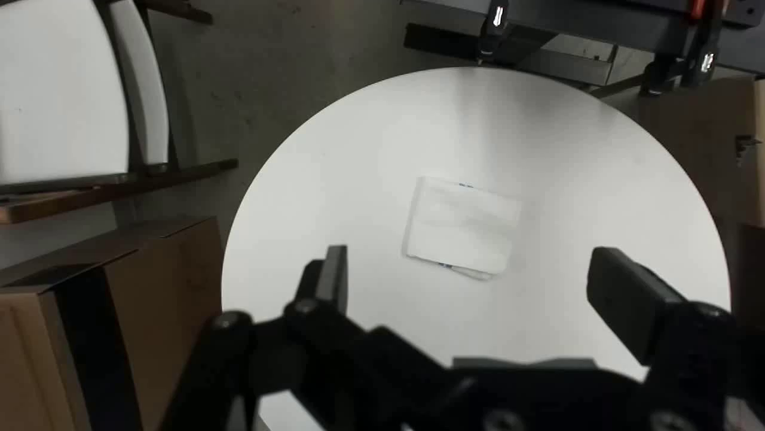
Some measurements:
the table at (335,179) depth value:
77.0 cm
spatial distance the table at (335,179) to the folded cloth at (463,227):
23.6 cm
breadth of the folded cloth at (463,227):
17.8 cm
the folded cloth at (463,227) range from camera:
74.0 cm
